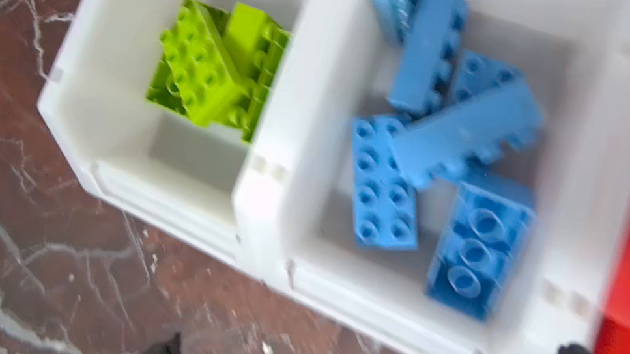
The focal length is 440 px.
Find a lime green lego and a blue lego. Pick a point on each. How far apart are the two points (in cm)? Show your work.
Lime green lego: at (214, 86), depth: about 22.6 cm
Blue lego: at (492, 213), depth: about 19.4 cm
Offset across the image: about 14.3 cm
Depth offset = 22.6 - 19.4 = 3.2 cm
Total distance = sqrt(offset across the image^2 + depth offset^2) = sqrt(14.3^2 + 3.2^2) = 14.7 cm
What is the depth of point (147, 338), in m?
0.267
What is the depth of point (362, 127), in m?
0.235
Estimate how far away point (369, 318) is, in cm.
20.6
